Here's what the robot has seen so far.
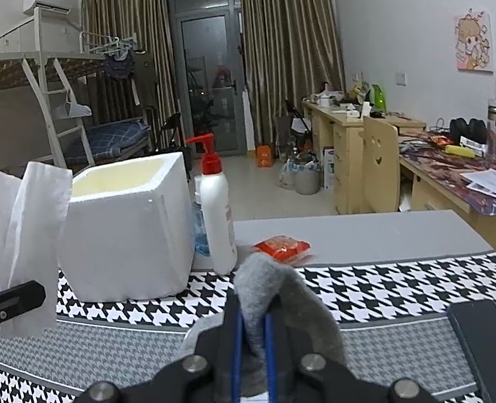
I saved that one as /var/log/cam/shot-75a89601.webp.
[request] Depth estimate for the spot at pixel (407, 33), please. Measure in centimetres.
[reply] 168.6 centimeters
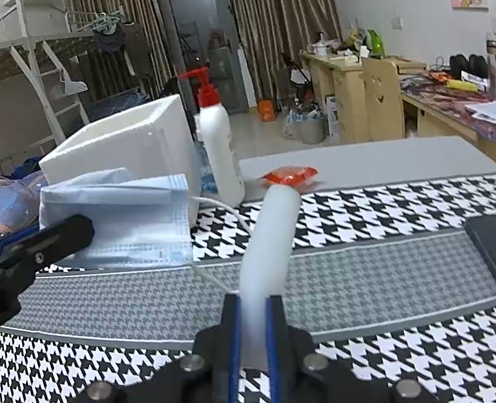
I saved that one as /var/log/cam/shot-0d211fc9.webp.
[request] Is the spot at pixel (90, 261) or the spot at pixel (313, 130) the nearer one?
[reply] The spot at pixel (90, 261)
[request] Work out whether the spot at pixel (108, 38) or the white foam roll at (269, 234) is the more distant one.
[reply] The spot at pixel (108, 38)
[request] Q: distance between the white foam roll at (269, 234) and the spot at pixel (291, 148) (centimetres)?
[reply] 252.7 centimeters
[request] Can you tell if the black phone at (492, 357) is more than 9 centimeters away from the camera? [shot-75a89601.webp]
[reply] Yes
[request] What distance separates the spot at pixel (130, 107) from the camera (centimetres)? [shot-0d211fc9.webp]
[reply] 320.7 centimeters
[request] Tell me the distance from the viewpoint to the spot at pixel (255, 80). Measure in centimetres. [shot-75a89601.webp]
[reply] 355.3 centimeters
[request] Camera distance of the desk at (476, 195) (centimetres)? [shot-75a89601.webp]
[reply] 61.0 centimeters
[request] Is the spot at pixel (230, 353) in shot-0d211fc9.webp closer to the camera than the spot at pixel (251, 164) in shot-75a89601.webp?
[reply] Yes
